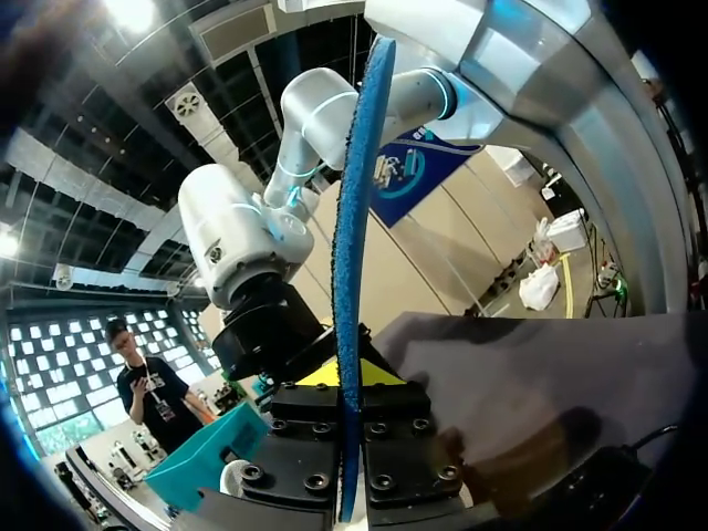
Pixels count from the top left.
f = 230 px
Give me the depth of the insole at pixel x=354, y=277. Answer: Approximately 7.0 cm
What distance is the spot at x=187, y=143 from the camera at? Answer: Approximately 355.7 cm
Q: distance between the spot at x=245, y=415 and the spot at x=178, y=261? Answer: Approximately 711.9 cm
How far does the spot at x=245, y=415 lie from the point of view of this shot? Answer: Approximately 54.4 cm
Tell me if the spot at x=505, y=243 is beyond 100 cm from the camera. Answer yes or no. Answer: Yes
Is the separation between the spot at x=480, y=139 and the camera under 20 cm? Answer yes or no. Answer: No
